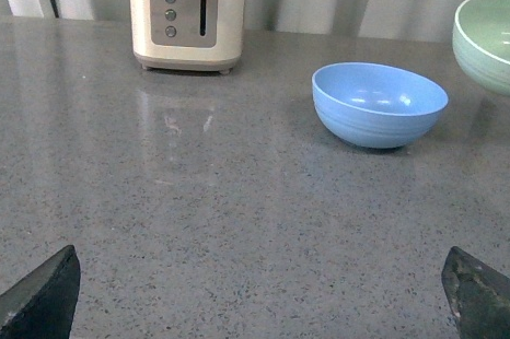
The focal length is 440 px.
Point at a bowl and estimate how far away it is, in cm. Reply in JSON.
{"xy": [373, 117], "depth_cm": 39.0}
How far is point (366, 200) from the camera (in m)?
0.364
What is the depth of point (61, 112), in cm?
49.5
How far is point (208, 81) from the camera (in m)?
0.588
